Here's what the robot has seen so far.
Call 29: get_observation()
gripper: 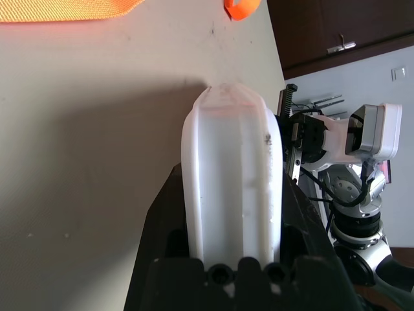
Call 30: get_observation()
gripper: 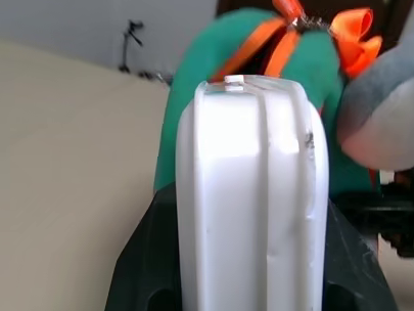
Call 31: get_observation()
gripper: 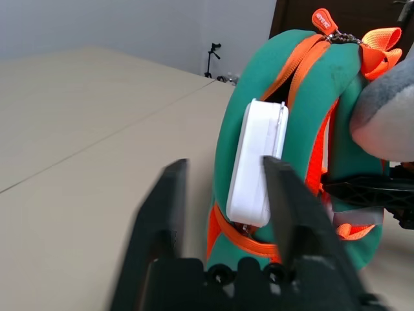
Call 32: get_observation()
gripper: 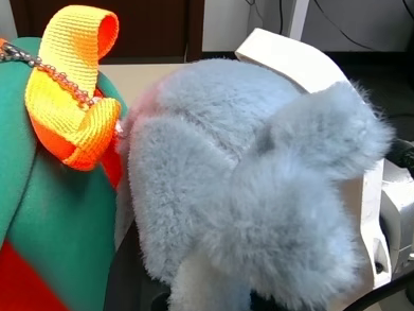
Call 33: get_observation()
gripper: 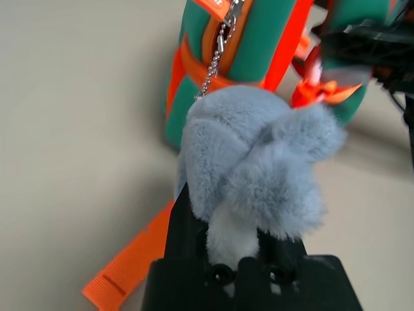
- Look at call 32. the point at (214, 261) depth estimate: 3 inches.
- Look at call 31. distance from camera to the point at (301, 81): 7 inches.
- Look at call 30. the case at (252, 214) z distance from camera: 3 inches.
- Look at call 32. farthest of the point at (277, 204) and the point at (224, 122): The point at (224, 122).
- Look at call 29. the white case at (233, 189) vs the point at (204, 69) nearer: The white case at (233, 189).
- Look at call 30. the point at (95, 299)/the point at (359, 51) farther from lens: The point at (95, 299).
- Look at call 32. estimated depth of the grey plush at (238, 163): 3 inches.
